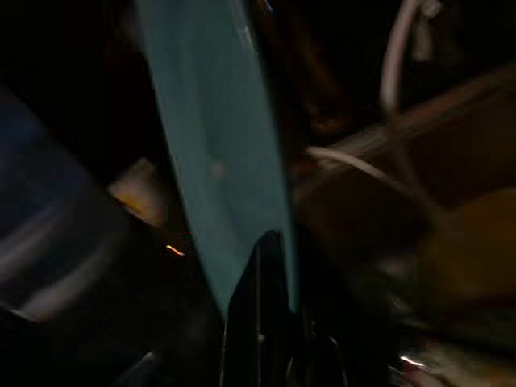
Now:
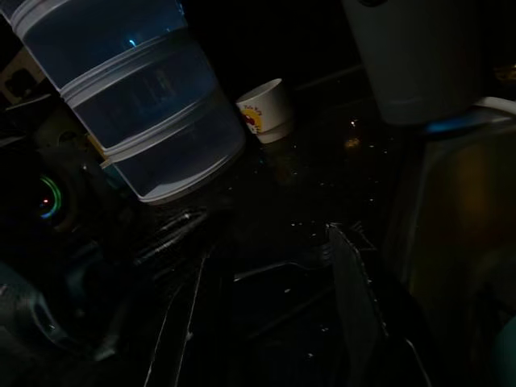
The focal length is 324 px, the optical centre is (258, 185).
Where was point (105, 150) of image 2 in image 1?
out of view
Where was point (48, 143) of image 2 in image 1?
out of view
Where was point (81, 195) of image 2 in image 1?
out of view
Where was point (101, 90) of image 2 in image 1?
out of view
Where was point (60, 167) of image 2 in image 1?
out of view
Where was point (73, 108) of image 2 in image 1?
out of view
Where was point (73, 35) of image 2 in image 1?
out of view
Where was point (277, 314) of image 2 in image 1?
out of view
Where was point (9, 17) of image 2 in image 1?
out of view
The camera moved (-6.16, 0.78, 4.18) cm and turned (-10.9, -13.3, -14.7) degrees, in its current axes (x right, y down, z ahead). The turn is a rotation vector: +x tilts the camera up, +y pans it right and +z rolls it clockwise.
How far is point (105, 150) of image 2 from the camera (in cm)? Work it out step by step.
In image 1: out of view, so can't triangulate
Depth by eye ~ 51.6 cm
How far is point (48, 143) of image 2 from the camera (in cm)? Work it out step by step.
In image 1: out of view, so can't triangulate
Depth by eye ~ 64.1 cm
